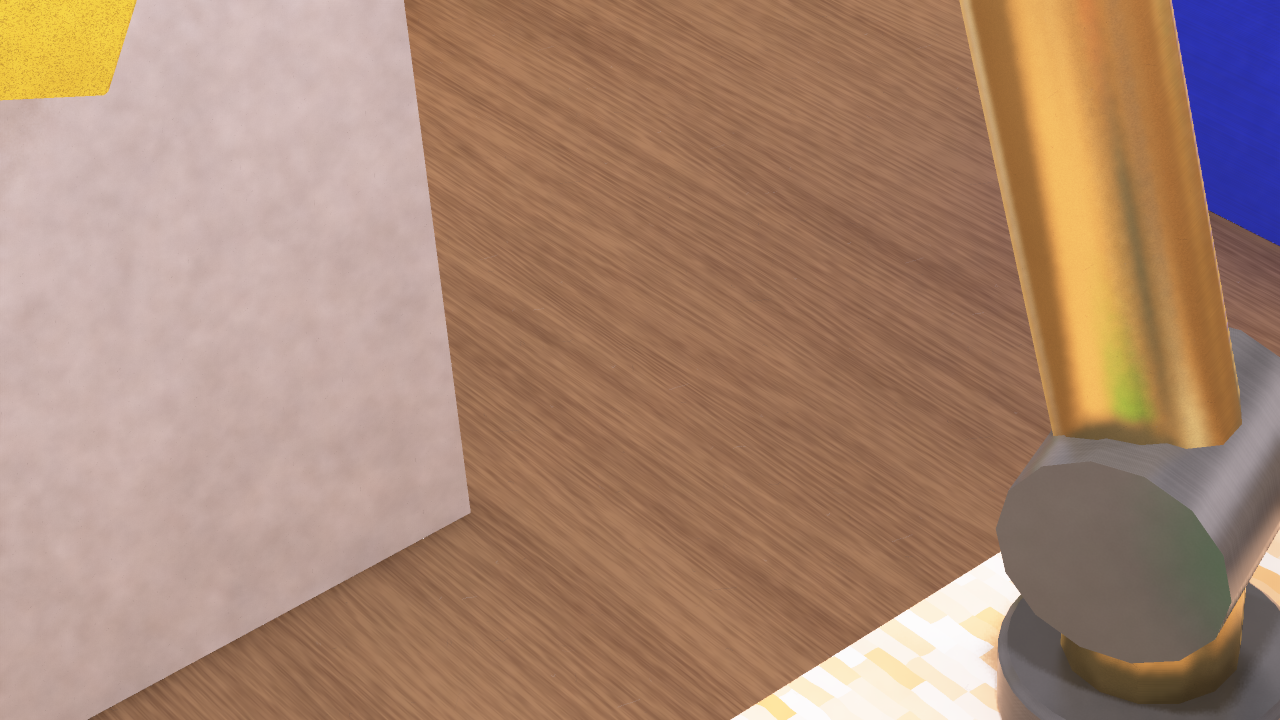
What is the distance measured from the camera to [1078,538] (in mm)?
1058

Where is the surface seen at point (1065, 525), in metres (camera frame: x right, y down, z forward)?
(0.170, 0.066, 1.058)

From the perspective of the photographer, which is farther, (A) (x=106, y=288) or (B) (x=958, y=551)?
(B) (x=958, y=551)

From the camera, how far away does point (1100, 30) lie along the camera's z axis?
37.58 inches

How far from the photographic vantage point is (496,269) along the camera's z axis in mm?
3073

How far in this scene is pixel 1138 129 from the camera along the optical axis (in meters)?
0.976

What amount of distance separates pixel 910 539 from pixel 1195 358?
5.307 feet

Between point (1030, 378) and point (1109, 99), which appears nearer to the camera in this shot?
point (1109, 99)

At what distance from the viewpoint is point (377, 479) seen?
2.600 m

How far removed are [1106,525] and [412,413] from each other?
62.89 inches

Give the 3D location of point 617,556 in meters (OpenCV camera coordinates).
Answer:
(-0.022, 0.196, 2.642)

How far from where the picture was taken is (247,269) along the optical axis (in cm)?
238.0

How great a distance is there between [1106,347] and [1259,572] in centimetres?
25.7

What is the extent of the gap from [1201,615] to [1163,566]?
26mm

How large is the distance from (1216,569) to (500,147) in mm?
2324

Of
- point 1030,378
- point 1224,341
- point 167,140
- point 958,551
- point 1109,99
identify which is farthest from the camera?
point 1030,378

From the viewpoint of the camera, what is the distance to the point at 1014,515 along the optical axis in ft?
3.508

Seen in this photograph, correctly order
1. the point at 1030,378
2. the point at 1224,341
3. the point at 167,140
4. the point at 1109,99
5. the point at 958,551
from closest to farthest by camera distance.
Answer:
the point at 1109,99 → the point at 1224,341 → the point at 167,140 → the point at 958,551 → the point at 1030,378

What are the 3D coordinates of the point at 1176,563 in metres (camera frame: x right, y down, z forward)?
(0.211, 0.080, 1.039)

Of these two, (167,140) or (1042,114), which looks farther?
(167,140)

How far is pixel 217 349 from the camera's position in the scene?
2398 mm

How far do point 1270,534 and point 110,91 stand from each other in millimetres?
1365

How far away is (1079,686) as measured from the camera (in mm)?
1125
